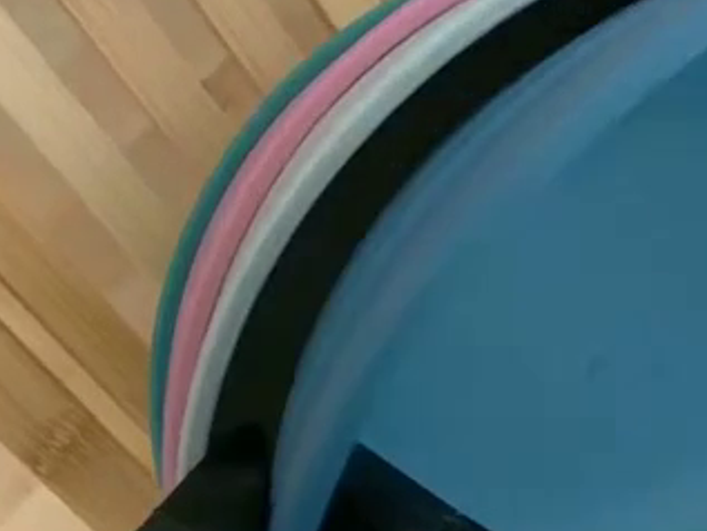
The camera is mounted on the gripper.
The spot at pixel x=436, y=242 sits 3.1in from the camera.
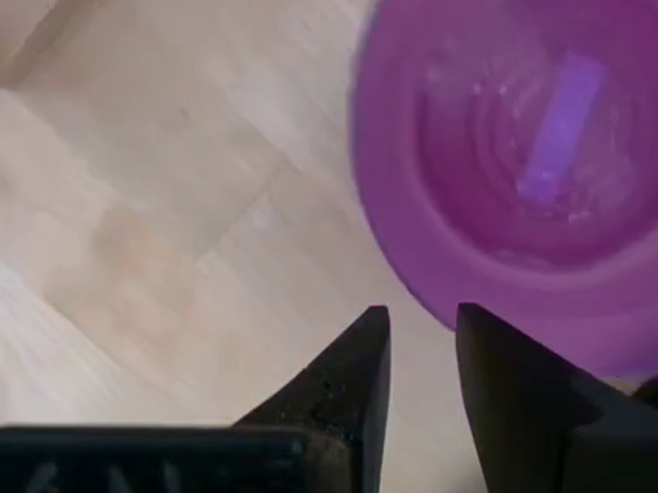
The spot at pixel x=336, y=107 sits 6.0in from the camera.
